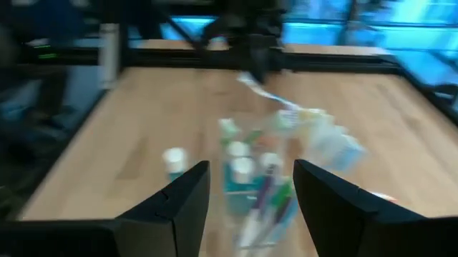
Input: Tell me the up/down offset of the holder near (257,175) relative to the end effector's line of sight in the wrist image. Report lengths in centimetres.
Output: down: 7.7
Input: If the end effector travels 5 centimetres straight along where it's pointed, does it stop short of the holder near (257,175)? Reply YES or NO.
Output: YES
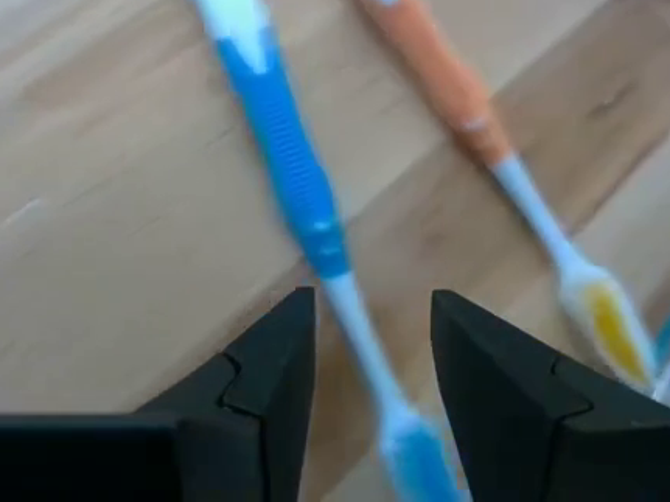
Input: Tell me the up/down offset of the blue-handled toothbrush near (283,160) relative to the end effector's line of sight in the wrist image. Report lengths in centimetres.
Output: up: 2.9
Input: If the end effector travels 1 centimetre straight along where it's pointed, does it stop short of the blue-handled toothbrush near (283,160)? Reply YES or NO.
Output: YES
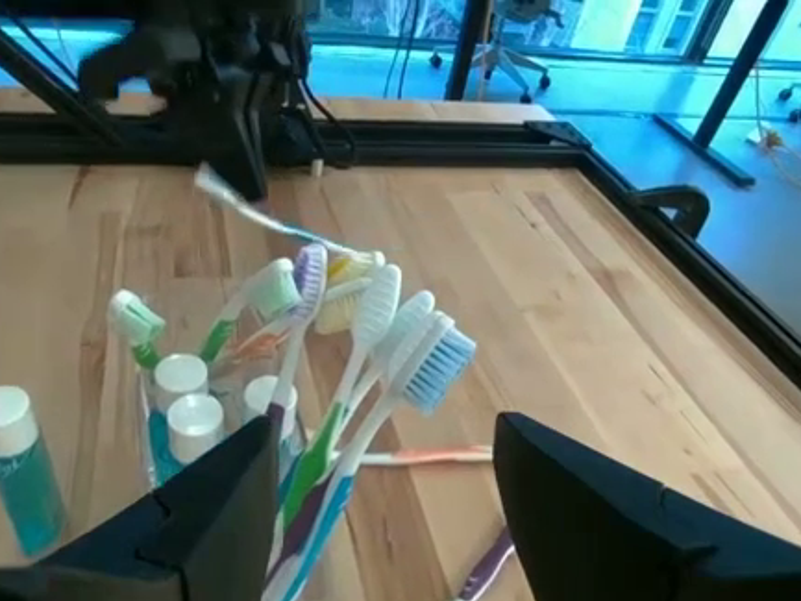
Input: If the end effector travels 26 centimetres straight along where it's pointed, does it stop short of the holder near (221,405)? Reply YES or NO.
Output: NO
